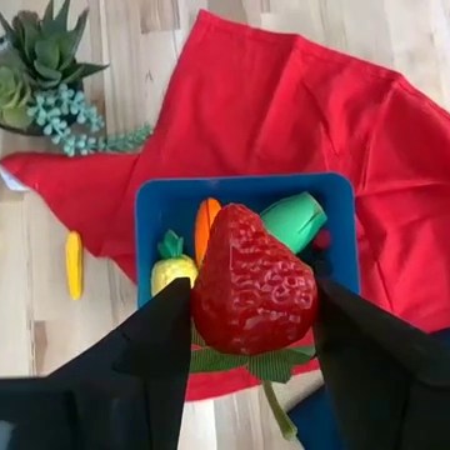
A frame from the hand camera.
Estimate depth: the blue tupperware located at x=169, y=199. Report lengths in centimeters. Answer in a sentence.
The blue tupperware located at x=169, y=199 lies at roughly 40.0 centimeters from the camera.

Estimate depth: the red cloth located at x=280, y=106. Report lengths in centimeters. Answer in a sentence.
The red cloth located at x=280, y=106 lies at roughly 41.9 centimeters from the camera.

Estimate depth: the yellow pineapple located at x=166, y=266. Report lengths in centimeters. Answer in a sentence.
The yellow pineapple located at x=166, y=266 lies at roughly 36.3 centimeters from the camera.

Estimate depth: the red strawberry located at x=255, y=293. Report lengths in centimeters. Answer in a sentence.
The red strawberry located at x=255, y=293 lies at roughly 8.9 centimeters from the camera.

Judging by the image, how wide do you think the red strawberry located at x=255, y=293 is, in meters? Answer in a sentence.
Side to side, the width of the red strawberry located at x=255, y=293 is about 0.029 meters.

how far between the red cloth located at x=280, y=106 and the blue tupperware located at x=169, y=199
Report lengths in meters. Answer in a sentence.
The straight-line distance between the red cloth located at x=280, y=106 and the blue tupperware located at x=169, y=199 is 0.150 meters.

